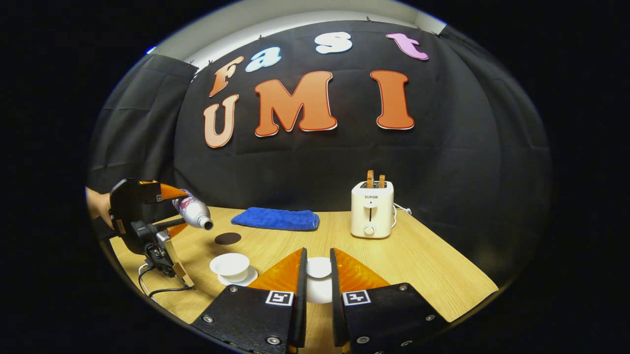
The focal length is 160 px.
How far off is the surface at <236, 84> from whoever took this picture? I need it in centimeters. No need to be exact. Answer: 65
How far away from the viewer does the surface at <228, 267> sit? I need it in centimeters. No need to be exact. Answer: 22
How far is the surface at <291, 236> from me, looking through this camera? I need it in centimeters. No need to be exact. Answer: 47
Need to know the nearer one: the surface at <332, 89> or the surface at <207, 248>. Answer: surface at <207, 248>
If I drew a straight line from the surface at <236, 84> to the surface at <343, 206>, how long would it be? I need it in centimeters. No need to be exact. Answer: 95
